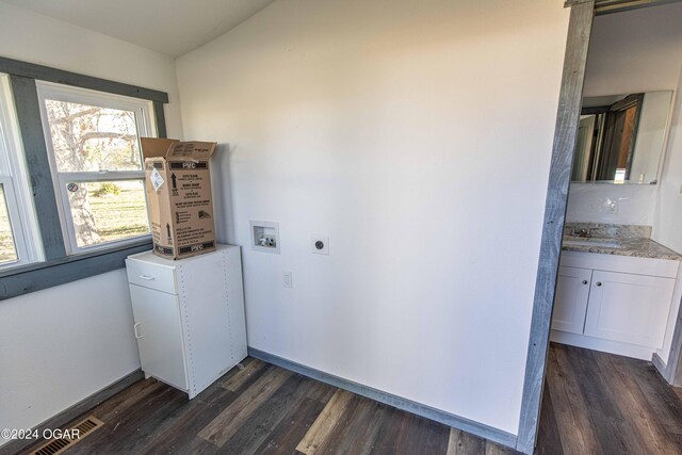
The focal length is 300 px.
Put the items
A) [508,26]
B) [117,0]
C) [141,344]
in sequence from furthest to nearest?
[141,344]
[117,0]
[508,26]

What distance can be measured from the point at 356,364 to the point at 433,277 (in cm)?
83

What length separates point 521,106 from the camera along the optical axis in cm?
134

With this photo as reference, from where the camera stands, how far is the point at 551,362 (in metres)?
2.34

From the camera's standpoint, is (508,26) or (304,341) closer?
(508,26)

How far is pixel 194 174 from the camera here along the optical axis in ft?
6.54

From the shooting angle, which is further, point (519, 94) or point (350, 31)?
point (350, 31)

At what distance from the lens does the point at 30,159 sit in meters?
1.61

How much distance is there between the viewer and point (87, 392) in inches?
75.7

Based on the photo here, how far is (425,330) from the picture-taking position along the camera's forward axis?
1732 millimetres

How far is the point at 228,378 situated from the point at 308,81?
6.87 ft

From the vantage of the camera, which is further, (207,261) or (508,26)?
(207,261)

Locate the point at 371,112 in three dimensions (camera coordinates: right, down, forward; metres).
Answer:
(0.16, -0.62, 1.65)

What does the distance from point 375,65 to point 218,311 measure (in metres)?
1.86

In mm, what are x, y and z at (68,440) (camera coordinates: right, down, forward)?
(-1518, 1188, 1696)

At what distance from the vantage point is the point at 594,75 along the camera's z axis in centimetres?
240

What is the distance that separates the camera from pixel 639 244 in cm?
234

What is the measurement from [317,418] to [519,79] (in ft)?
6.87

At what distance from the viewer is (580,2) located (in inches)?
46.7

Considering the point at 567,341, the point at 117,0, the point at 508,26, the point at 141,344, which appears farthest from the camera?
the point at 567,341

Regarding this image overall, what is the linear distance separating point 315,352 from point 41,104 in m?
2.18

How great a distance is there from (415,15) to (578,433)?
2.40 meters

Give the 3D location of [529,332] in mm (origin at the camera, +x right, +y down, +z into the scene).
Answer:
(920, 516, 1488)
